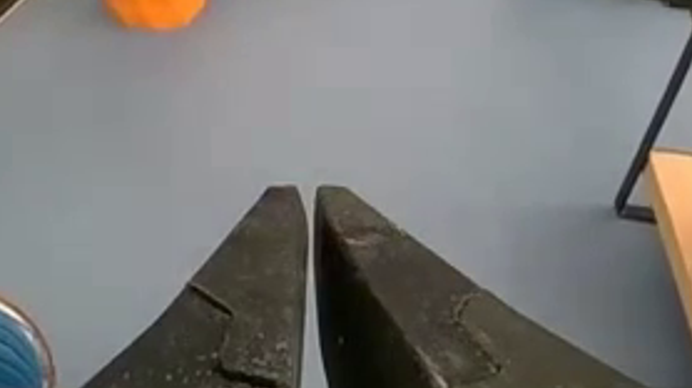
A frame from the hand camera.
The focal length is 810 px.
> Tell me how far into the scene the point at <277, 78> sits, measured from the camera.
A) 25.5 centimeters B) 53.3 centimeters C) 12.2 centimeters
B
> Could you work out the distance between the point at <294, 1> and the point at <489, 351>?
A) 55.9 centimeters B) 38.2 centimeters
A
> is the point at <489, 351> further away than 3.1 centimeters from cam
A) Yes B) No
A
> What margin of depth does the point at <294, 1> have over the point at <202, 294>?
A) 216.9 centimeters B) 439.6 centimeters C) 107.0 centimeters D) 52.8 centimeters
D
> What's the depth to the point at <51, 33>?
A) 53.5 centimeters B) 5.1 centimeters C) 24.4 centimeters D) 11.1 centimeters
A
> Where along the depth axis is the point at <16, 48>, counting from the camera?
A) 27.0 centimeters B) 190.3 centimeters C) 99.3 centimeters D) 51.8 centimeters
D
